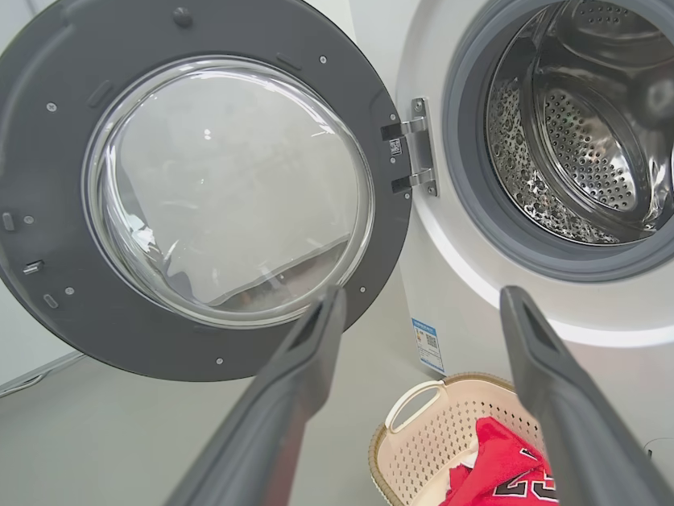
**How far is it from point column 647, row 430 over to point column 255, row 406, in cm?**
Approximately 56.5 cm

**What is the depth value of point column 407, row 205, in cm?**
Approximately 58.6 cm

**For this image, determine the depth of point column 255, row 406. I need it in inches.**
Approximately 3.0 in

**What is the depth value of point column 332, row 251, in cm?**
Approximately 52.4 cm

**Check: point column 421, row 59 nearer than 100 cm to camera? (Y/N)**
Y

